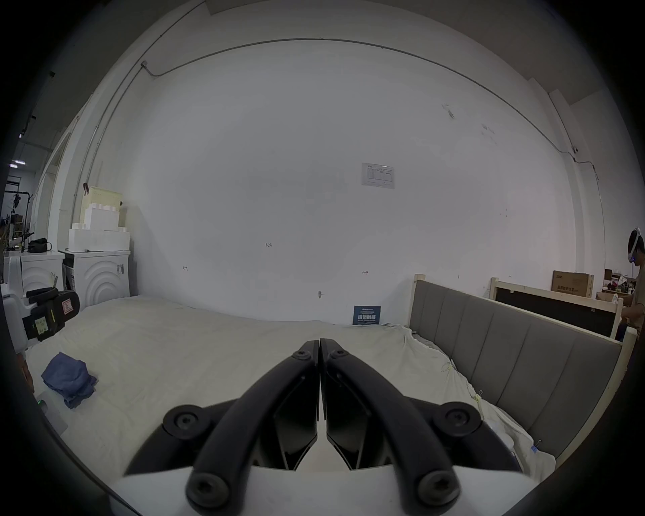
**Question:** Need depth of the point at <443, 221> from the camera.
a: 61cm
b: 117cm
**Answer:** b

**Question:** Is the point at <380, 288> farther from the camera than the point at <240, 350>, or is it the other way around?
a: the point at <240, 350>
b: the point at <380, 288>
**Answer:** b

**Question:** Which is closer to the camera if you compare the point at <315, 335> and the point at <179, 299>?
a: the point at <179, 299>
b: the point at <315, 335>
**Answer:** b

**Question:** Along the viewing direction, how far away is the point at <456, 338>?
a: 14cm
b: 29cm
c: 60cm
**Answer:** c

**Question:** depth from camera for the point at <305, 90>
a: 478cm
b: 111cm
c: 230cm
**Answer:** b

